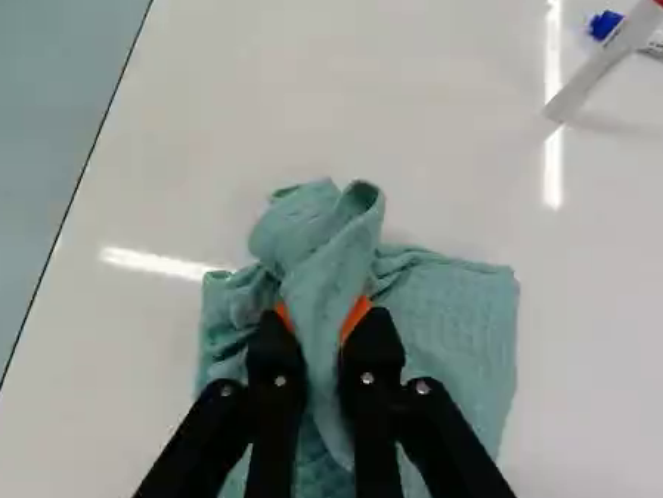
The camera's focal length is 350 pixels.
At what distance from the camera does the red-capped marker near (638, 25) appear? Roughly 18.1 centimeters.
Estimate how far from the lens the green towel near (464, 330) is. Roughly 20.1 centimeters.
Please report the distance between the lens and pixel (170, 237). Roughly 22.5 centimeters.
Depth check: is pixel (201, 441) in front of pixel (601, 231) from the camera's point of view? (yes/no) Yes.
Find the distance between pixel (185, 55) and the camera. Roughly 26.6 centimeters.
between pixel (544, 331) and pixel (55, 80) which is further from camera Pixel (55, 80).
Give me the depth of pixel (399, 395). Roughly 12.7 centimeters.
